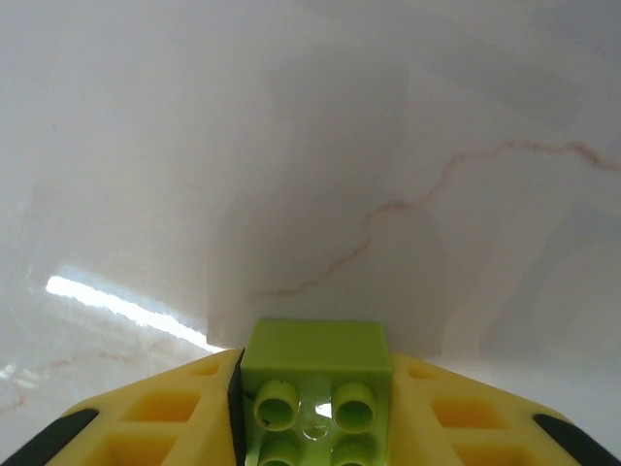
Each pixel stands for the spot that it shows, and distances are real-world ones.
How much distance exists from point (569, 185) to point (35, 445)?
4.30 inches

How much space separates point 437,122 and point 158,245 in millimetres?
70

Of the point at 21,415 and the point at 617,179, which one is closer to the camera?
the point at 617,179

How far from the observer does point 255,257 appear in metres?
0.093

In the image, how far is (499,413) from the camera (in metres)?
0.065

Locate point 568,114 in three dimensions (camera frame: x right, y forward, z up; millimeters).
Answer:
(54, 78, 25)

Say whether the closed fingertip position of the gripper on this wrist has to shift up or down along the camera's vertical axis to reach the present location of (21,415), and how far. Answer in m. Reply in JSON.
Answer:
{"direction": "down", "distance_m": 0.021}

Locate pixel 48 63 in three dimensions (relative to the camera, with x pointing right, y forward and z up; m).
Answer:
(-0.056, 0.081, 0.036)

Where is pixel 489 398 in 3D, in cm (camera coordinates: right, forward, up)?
(3.3, 6.9, -3.0)

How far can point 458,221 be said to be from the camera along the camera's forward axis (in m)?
0.087

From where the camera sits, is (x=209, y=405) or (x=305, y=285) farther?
(x=305, y=285)

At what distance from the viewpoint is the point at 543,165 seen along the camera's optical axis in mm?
82

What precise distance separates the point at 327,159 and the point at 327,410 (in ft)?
0.178

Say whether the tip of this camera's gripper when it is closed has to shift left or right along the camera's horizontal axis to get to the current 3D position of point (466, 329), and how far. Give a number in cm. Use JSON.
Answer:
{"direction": "right", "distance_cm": 3.8}

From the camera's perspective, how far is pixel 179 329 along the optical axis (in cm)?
10.1

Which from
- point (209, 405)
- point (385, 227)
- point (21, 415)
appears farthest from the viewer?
point (21, 415)

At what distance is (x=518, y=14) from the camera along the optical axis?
0.073m

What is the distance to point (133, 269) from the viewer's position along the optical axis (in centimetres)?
9.6

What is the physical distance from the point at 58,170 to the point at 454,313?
10.1cm

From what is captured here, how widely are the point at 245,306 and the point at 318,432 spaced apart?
0.034m

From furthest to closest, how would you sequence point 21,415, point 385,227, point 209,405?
point 21,415 > point 385,227 > point 209,405

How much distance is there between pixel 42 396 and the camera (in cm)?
11.1

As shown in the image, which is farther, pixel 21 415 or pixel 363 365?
pixel 21 415

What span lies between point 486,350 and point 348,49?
8.0 cm

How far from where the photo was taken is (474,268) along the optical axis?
9.0 centimetres

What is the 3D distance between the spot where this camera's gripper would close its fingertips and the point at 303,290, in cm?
2.0

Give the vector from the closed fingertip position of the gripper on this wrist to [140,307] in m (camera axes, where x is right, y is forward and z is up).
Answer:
(-0.045, 0.005, 0.014)
